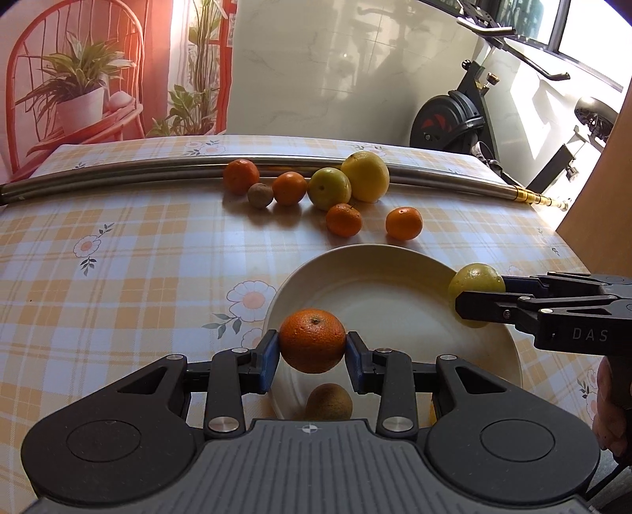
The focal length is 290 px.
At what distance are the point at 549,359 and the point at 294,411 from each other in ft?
0.833

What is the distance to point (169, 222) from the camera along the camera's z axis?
26.3 centimetres

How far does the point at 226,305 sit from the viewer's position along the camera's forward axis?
211mm

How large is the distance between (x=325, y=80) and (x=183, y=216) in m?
1.258

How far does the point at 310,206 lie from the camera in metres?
0.315

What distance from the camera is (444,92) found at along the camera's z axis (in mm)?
1320

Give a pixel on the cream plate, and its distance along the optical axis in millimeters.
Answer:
(395, 277), 245 millimeters

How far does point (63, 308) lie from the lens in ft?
0.572

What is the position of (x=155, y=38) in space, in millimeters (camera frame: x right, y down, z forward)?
(-417, -613, 529)

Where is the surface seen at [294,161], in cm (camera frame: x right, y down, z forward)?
(-1.9, -12.4, 33.2)

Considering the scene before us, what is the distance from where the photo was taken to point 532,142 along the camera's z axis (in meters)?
0.936

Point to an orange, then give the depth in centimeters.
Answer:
[312, 340], 13.5 centimeters

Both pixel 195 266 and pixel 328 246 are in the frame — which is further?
pixel 328 246

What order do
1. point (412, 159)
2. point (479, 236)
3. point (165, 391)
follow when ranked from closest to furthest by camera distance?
point (165, 391)
point (479, 236)
point (412, 159)

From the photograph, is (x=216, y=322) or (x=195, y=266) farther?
(x=195, y=266)

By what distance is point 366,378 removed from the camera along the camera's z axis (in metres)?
0.099

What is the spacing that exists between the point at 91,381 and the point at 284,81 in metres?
1.365

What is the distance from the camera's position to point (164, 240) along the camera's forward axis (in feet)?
0.804

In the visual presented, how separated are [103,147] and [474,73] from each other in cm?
129.2
